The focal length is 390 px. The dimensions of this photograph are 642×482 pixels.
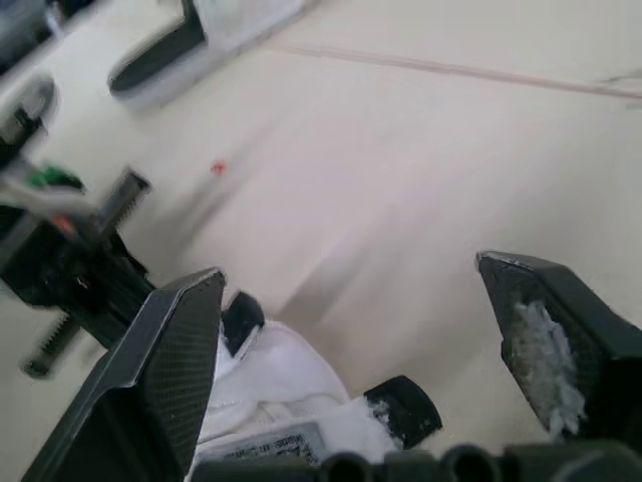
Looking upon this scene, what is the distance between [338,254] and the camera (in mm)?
203

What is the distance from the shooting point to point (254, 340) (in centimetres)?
18.0

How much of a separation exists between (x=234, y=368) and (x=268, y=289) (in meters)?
0.046

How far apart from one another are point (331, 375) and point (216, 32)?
31.4cm

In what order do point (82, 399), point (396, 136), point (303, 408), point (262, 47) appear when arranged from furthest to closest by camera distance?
point (262, 47)
point (396, 136)
point (303, 408)
point (82, 399)

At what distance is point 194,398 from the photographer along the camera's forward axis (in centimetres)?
7.6

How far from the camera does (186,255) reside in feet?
0.798

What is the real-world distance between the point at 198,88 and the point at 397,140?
0.729 ft

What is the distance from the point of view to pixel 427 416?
138mm

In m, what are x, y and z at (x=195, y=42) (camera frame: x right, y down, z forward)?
(-0.115, -0.180, 0.345)

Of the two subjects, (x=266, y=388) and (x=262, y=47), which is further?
(x=262, y=47)

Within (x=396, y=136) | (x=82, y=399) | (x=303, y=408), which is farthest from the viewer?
(x=396, y=136)

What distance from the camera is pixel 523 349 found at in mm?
79

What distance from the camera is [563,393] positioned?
0.222ft

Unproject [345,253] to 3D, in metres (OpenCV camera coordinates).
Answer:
(0.011, 0.005, 0.202)

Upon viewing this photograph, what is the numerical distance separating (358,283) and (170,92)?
0.281 metres

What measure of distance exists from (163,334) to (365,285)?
13.1 cm

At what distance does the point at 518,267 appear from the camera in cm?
8.1

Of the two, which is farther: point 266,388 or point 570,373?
point 266,388

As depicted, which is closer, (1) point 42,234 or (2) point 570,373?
(2) point 570,373

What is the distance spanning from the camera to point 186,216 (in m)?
0.264

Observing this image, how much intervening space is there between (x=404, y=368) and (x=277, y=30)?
0.325 m

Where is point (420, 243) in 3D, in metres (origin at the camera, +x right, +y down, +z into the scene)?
(0.047, 0.000, 0.190)
